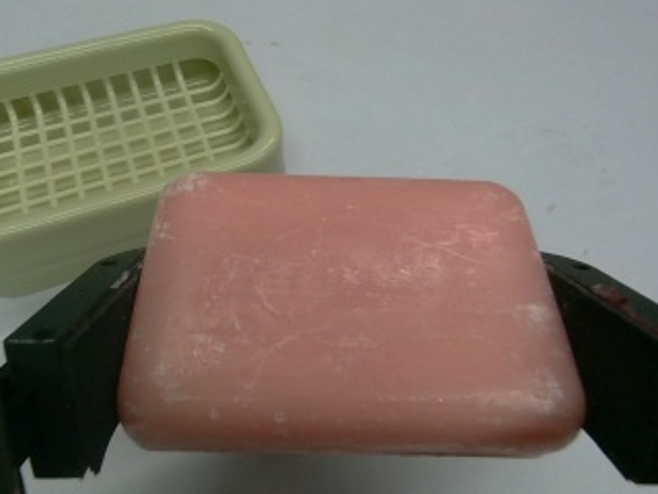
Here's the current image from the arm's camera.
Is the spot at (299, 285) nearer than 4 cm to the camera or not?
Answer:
no
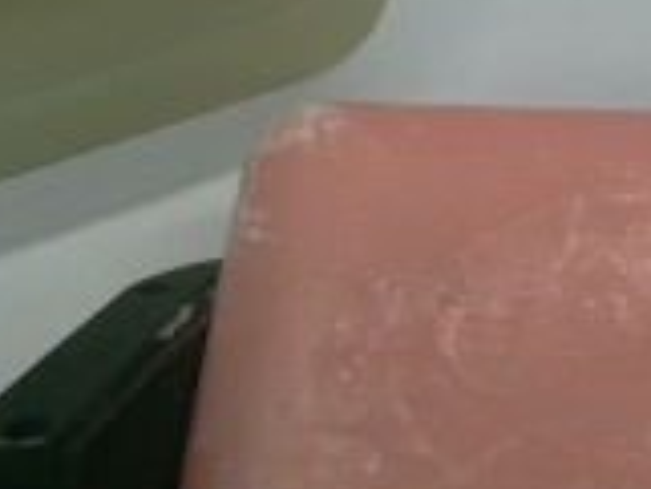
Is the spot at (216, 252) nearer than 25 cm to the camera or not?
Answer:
yes
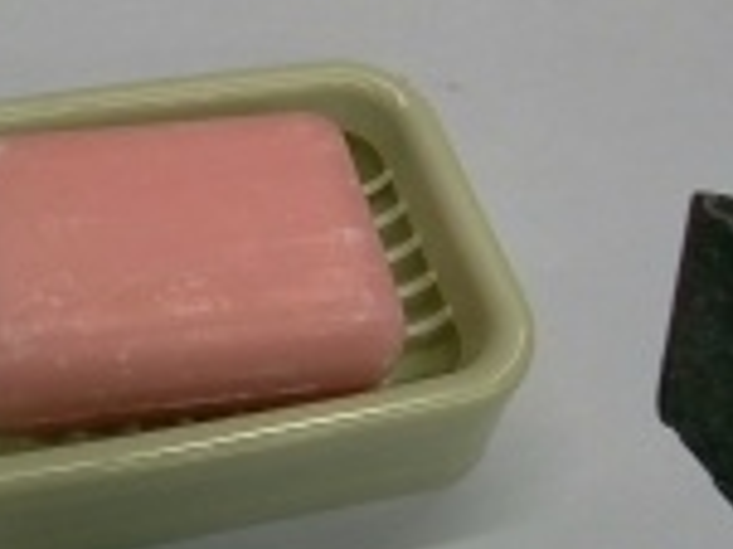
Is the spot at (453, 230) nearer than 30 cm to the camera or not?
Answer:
yes
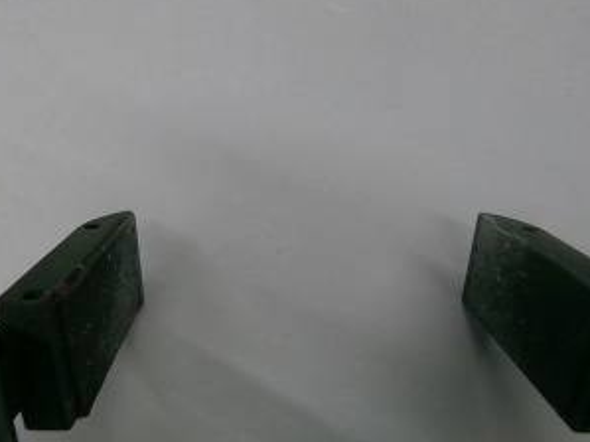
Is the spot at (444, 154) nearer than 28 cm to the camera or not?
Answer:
yes
